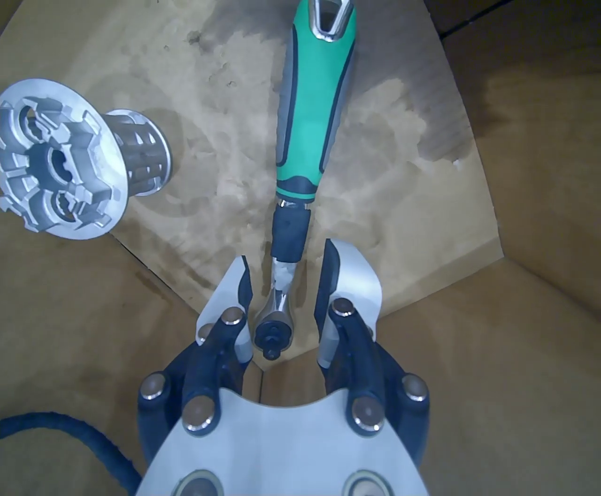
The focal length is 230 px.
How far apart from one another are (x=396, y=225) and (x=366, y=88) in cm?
8.1

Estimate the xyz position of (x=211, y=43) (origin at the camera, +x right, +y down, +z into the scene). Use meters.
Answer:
(-0.038, -0.095, 0.103)

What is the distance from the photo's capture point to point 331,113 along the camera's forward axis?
9.7 centimetres

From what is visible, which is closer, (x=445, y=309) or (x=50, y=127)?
(x=50, y=127)

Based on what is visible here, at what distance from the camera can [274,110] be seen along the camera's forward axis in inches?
4.58

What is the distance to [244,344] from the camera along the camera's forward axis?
8.3cm

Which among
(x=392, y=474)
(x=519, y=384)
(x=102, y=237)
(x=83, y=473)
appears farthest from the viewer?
(x=102, y=237)

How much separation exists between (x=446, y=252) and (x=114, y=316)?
0.212 metres

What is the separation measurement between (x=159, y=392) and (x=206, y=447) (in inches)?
0.91

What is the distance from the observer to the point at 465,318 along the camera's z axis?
141 mm

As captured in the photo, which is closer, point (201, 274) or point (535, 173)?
point (535, 173)

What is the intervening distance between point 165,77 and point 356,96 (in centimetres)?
9.7

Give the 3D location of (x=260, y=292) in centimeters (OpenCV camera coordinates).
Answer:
(-2.4, 3.7, 16.8)

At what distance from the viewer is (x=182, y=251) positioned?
0.153 metres

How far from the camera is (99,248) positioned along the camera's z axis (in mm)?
136

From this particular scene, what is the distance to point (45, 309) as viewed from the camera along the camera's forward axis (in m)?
0.098

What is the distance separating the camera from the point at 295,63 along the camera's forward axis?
0.294ft

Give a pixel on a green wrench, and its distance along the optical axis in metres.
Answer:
(312, 108), 0.095 metres
